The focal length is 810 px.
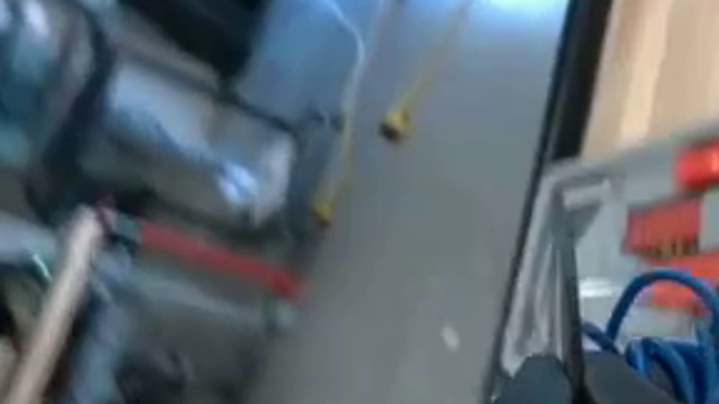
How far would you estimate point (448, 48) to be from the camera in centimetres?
295.8

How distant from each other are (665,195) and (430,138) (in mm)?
2403

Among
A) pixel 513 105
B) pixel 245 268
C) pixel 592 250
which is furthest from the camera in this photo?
pixel 245 268

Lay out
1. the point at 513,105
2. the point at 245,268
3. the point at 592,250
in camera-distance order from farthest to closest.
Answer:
the point at 245,268
the point at 513,105
the point at 592,250

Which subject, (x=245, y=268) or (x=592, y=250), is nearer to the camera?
(x=592, y=250)

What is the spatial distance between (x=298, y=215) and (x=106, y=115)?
0.86m

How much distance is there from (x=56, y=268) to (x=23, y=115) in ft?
2.37

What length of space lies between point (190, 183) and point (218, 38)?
3.700ft

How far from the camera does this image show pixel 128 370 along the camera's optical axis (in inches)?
134.39

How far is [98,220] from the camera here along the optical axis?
122.15 inches

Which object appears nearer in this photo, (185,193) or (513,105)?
(513,105)

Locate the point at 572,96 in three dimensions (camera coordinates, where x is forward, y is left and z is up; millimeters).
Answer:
(503, -136, 67)

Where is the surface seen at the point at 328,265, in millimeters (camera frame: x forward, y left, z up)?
(3086, 104, -242)

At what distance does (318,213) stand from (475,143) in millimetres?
1068

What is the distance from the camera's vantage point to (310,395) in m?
2.74

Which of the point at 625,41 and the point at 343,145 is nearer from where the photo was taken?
the point at 625,41

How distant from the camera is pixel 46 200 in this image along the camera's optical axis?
3359 millimetres

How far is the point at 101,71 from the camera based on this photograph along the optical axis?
3383 mm

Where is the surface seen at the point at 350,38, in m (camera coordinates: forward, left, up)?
(3.945, 0.022, 0.768)

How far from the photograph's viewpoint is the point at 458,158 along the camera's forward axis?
2538 mm

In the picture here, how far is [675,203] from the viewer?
370 mm

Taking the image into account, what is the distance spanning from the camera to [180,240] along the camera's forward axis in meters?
3.40

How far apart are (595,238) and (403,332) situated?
6.560 ft
